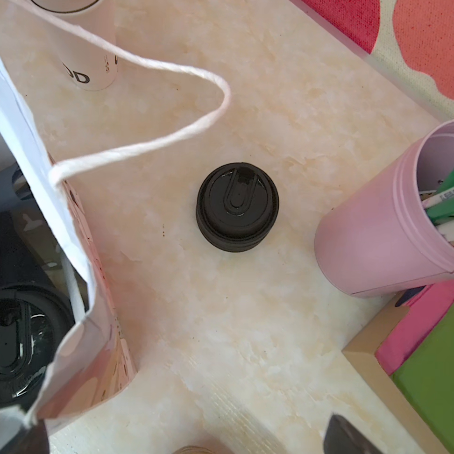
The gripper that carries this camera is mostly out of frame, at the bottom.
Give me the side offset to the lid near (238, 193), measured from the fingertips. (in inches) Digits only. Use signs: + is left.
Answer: -2.3
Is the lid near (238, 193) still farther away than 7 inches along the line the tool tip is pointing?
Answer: Yes
